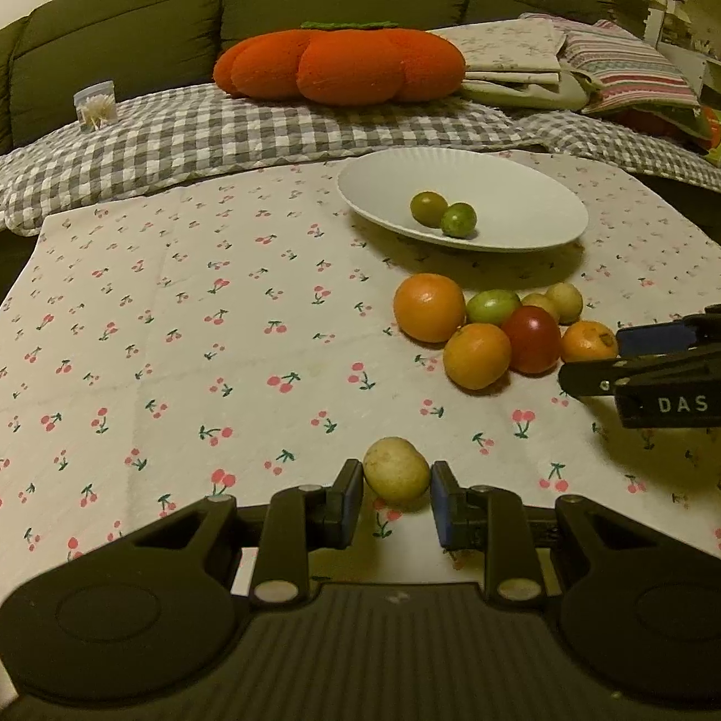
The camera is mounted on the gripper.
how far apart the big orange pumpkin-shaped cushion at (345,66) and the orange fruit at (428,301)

0.359 m

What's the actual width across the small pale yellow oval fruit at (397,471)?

0.026 m

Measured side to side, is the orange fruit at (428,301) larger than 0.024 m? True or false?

true

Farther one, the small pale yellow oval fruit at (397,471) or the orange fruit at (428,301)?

the orange fruit

